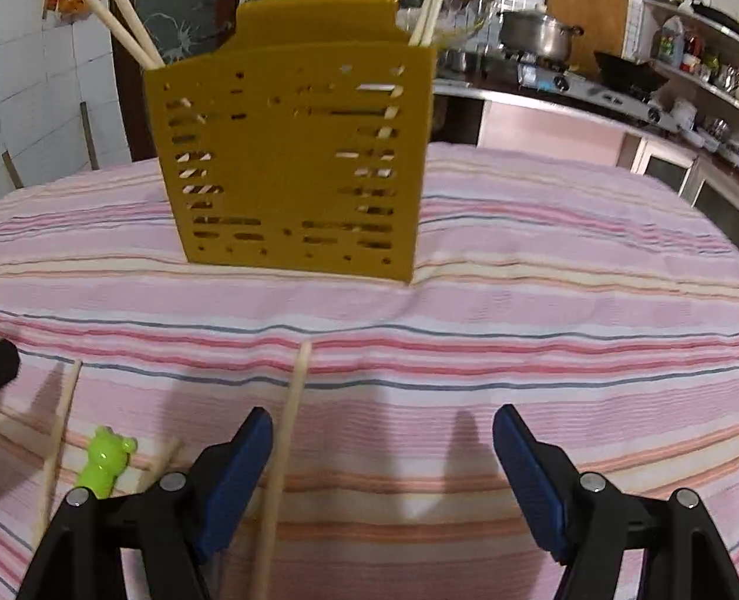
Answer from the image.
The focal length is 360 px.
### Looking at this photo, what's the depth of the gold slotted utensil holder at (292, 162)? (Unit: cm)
17.0 centimeters.

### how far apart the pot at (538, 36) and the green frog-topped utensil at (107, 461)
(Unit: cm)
128.1 centimeters.

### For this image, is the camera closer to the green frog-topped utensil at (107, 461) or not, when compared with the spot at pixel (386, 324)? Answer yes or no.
Yes.

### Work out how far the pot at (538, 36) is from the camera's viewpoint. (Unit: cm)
79.9 centimeters.

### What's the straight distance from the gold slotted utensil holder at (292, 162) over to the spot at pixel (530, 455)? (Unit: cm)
16.2 centimeters.

